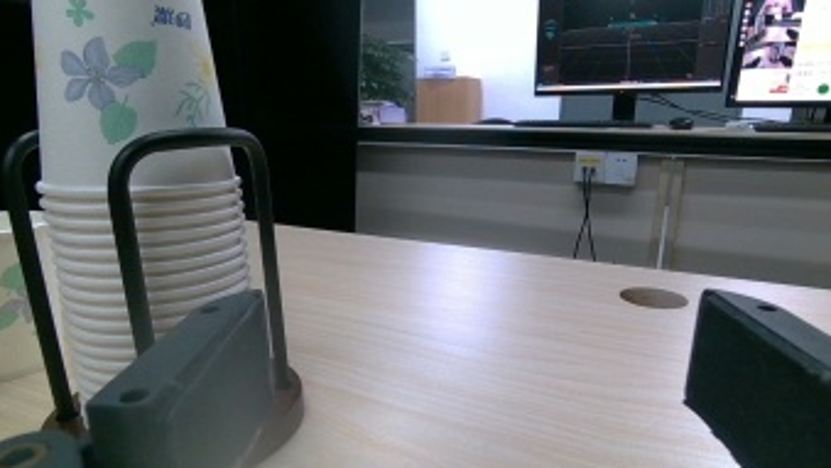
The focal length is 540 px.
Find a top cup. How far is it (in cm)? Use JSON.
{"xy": [121, 42], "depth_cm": 17.5}
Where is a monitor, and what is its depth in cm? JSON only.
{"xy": [631, 42], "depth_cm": 164.4}
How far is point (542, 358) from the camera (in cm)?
30.6
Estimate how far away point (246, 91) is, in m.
1.323
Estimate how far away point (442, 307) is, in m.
0.387
